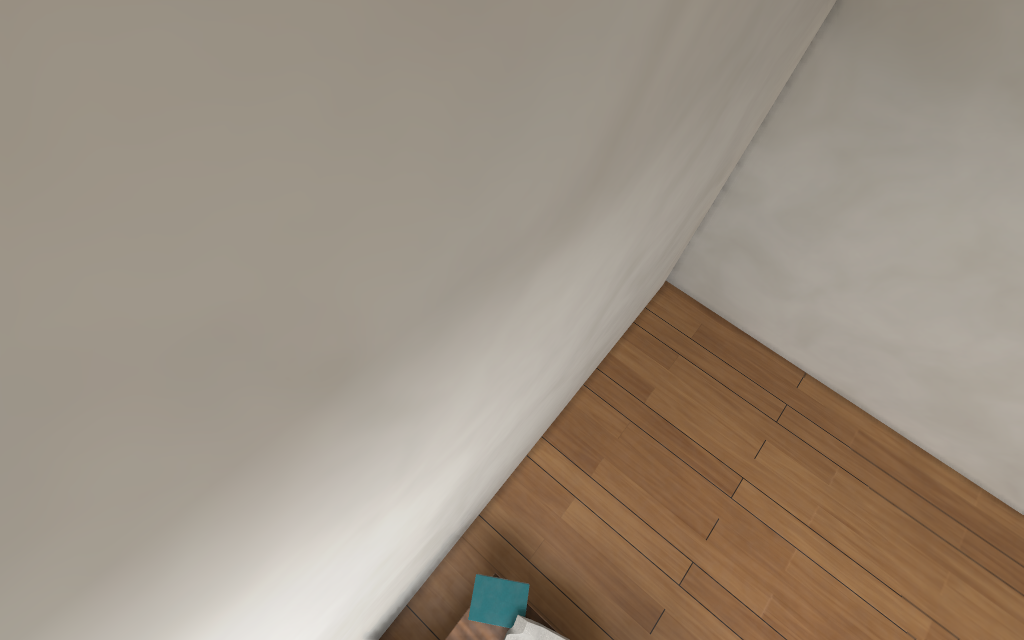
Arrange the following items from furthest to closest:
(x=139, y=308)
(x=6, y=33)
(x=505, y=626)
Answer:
(x=505, y=626)
(x=139, y=308)
(x=6, y=33)

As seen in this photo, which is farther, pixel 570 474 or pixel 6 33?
pixel 570 474

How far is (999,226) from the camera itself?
158.0cm

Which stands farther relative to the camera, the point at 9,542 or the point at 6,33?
the point at 9,542

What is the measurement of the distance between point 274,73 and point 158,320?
12.6 cm

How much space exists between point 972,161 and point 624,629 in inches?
90.26

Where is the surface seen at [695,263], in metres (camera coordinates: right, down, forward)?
(1.061, -0.327, 2.703)

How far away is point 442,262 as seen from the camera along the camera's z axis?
0.412m

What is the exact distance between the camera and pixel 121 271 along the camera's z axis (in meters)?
0.193

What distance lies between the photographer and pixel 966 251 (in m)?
1.703

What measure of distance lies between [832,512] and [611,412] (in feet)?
3.996

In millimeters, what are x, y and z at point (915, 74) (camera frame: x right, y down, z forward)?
(1243, -756, 1440)

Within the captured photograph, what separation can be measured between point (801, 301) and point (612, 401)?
109.9 cm

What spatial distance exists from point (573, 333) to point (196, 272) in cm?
108.4

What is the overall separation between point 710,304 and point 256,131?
298.9 cm

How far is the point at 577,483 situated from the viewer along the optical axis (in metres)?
2.475

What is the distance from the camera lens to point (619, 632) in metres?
2.195

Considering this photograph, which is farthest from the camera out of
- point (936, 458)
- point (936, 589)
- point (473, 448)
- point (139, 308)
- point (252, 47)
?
point (936, 458)

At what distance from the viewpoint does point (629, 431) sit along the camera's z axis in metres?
2.592

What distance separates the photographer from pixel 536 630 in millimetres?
1783

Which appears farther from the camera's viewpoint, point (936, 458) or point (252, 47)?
point (936, 458)

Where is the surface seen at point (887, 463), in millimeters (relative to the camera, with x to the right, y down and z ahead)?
(2032, 777, 2530)

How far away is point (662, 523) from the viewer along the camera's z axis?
7.859 ft
